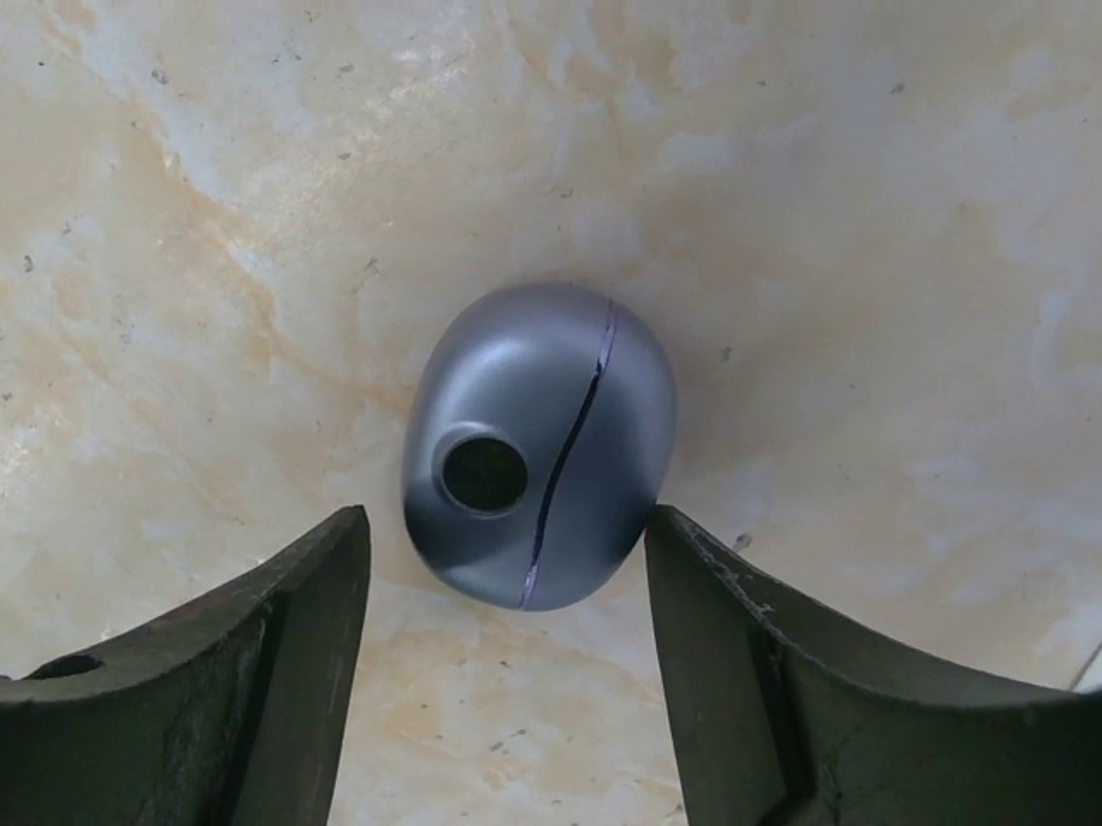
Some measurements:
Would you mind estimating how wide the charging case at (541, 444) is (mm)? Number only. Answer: 48
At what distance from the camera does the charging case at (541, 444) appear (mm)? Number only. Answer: 129
